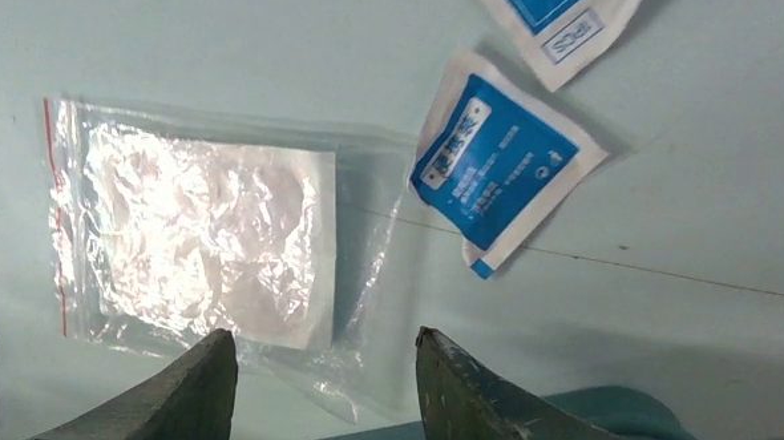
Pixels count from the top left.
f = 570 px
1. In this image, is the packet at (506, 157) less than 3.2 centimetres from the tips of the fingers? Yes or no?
no
